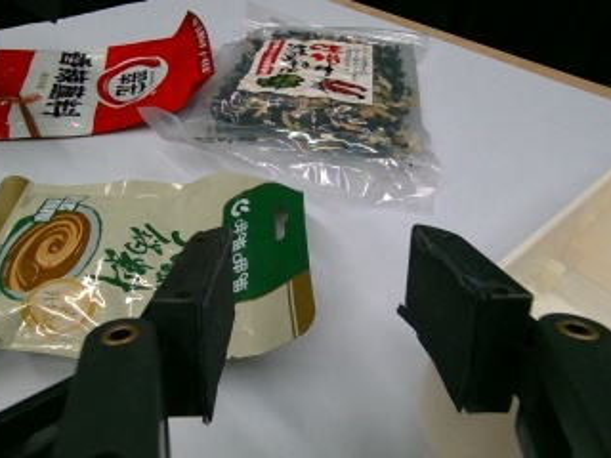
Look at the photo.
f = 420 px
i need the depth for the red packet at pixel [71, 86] Approx. 340 mm.
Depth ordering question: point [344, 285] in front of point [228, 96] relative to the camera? Yes.
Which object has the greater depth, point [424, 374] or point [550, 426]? Point [424, 374].
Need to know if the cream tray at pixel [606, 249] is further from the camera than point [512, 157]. No.
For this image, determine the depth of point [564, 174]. Approx. 287 mm.
